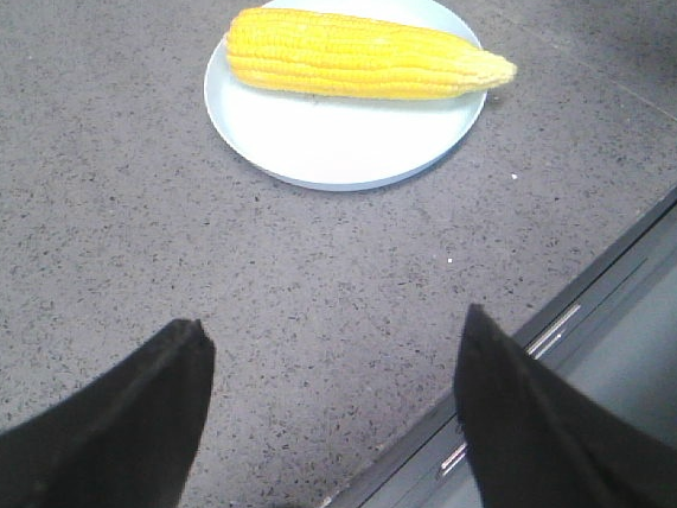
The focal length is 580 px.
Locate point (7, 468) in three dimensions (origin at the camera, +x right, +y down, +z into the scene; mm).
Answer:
(-38, 24, 68)

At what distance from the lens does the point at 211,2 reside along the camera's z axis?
453 millimetres

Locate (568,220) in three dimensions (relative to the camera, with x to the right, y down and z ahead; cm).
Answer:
(13.0, -1.9, 33.2)

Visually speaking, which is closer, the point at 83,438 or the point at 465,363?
the point at 83,438

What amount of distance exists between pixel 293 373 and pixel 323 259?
0.219 ft

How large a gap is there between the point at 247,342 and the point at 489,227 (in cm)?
14.9

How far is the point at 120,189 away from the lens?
36.2cm

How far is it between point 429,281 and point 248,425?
0.390 ft

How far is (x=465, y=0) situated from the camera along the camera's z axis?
17.19 inches

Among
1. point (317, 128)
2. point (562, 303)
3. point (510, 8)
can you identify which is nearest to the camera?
point (562, 303)

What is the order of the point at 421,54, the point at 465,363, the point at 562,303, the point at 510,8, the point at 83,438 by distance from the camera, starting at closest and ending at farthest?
the point at 83,438 → the point at 465,363 → the point at 562,303 → the point at 421,54 → the point at 510,8

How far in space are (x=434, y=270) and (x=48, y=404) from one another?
0.21m

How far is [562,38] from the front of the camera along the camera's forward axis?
408 millimetres

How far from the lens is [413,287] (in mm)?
315

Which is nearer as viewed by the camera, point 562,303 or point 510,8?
point 562,303

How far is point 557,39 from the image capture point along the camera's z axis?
408 millimetres

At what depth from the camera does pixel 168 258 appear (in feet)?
1.09

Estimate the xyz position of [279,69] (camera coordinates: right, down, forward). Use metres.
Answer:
(-0.037, -0.116, 0.361)

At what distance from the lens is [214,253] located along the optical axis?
1.093 feet

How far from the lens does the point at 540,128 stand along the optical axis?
1.203 feet

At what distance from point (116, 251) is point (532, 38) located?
0.32 meters

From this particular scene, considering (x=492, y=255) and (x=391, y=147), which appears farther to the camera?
(x=391, y=147)

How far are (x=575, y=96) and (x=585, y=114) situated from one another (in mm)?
16
